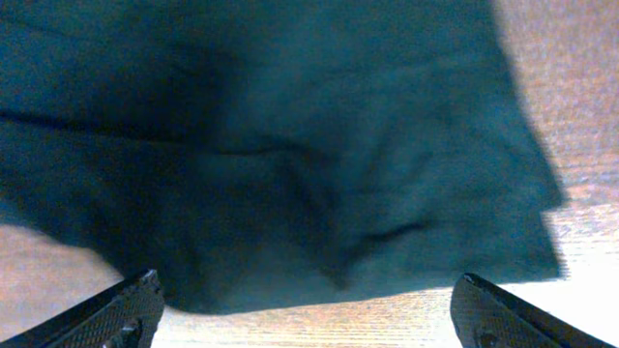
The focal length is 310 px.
The photo places the point at (456, 101) at a depth of 19.3 centimeters.
The Euclidean distance from the point at (486, 215) to the point at (354, 211) measures 7.5 centimeters.
The real-world distance between the point at (508, 315) and the point at (468, 111) is approximately 14.9 centimeters.
